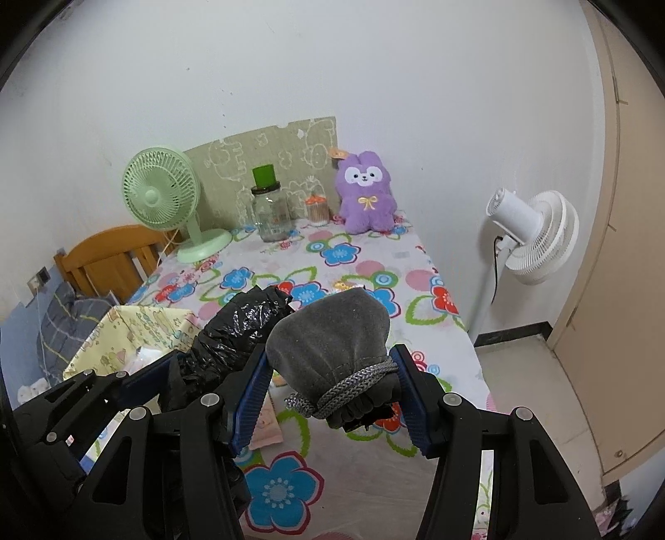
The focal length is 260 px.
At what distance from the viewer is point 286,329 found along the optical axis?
107 millimetres

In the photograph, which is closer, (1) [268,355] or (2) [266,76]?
(1) [268,355]

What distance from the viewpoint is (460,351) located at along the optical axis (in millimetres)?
294

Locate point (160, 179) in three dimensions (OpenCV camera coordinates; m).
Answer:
(-0.373, -0.231, 0.437)

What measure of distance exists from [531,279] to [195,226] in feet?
3.040

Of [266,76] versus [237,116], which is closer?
[266,76]

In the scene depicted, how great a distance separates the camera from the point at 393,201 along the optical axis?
58.5 centimetres

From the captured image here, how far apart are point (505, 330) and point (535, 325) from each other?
0.214 meters

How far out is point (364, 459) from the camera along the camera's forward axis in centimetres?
20.7

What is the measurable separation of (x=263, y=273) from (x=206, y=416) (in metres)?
0.457

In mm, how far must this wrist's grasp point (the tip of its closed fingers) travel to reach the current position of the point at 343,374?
36

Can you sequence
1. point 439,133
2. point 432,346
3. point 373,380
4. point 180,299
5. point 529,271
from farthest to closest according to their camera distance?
point 439,133
point 529,271
point 180,299
point 432,346
point 373,380

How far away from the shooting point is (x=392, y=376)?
94 millimetres

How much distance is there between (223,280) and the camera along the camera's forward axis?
0.512 metres

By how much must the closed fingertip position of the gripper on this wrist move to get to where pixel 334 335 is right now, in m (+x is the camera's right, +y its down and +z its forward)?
(0.000, -0.016, -0.028)

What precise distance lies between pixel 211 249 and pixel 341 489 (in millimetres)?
621

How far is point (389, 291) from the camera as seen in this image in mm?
411

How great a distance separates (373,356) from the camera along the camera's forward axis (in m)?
0.096

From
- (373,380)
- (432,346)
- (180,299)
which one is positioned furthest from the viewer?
(180,299)

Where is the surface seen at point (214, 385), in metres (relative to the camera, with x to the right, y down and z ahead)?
(-0.061, 0.053, 0.117)

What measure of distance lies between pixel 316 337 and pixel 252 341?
0.049 meters

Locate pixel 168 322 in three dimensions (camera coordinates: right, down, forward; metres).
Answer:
(-0.217, 0.051, 0.291)

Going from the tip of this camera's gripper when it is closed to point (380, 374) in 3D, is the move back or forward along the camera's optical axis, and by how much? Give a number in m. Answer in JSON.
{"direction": "back", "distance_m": 0.038}

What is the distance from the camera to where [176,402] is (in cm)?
10.4

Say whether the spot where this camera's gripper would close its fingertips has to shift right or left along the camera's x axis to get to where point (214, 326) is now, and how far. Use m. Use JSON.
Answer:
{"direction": "left", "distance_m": 0.067}

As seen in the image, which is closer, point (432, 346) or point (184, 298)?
point (432, 346)

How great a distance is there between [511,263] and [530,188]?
12.33 inches
